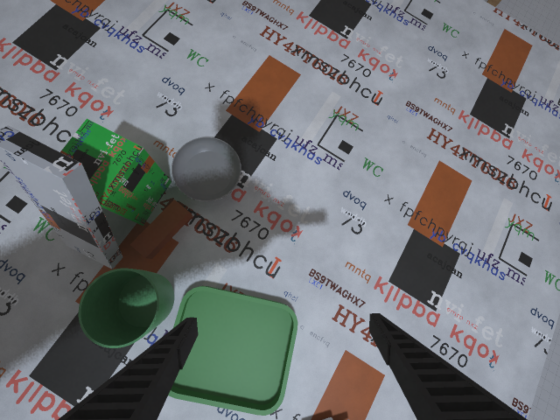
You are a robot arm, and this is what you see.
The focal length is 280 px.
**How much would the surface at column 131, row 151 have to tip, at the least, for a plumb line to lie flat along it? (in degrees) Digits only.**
90

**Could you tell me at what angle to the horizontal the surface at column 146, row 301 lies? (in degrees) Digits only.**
0

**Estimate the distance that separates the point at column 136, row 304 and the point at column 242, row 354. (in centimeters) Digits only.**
13.5

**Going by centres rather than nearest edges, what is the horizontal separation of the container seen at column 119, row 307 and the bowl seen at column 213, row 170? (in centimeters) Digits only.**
17.0

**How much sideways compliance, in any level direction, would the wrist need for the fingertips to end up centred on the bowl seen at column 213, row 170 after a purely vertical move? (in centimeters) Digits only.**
17.1

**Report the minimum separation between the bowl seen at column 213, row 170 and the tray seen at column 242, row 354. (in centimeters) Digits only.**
10.0

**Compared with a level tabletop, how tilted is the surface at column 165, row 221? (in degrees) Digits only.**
0

